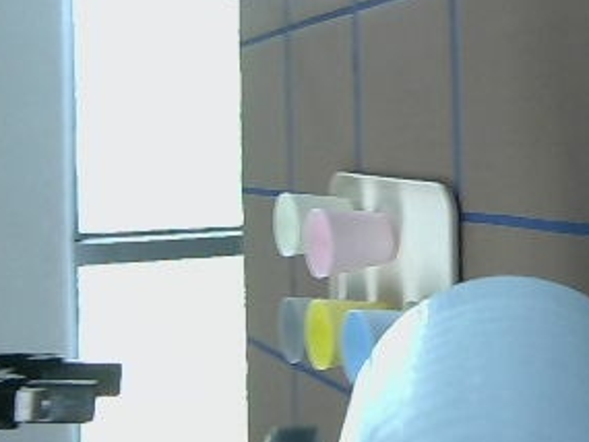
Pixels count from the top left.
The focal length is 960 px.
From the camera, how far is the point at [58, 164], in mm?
Looks like 2524 mm.
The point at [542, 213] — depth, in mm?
Estimated at 803 mm.
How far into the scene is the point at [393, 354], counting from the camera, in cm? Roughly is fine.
Maybe 18 cm.
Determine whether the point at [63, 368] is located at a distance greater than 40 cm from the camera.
yes
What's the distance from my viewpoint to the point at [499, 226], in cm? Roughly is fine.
About 87 cm.
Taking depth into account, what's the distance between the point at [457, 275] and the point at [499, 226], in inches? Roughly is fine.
Straight line: 4 in.
